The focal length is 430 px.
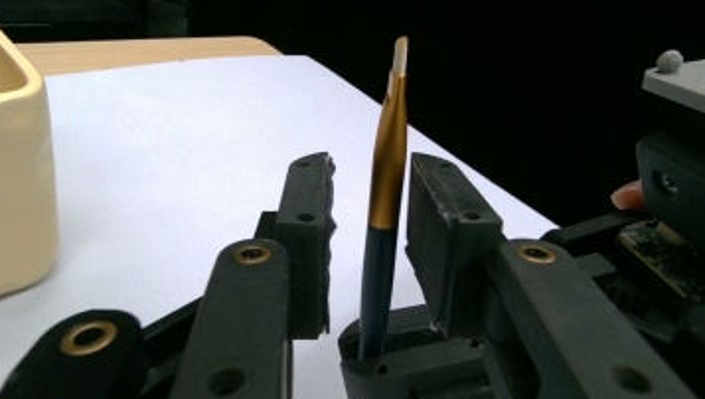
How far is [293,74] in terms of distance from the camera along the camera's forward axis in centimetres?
50.9

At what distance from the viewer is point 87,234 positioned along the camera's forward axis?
24.5 cm

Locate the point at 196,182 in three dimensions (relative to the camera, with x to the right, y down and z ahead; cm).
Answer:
(-11.5, -1.2, 31.1)

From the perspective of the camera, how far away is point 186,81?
0.411 metres

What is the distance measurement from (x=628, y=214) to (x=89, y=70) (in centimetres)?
45.2

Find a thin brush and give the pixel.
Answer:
(382, 200)

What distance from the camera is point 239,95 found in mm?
426

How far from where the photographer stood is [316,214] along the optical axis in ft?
0.269

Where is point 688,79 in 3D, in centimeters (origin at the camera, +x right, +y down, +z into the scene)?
(8.6, -3.1, 11.1)

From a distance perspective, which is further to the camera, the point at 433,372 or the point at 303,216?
the point at 433,372

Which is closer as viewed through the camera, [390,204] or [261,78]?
[390,204]

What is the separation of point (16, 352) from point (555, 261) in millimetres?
224

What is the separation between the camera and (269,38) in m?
1.398

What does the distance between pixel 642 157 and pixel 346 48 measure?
3.829 ft

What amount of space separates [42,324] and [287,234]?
18.9 cm

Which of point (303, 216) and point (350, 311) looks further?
point (350, 311)

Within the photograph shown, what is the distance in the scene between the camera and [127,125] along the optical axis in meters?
0.331

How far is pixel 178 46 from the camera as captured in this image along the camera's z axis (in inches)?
20.09
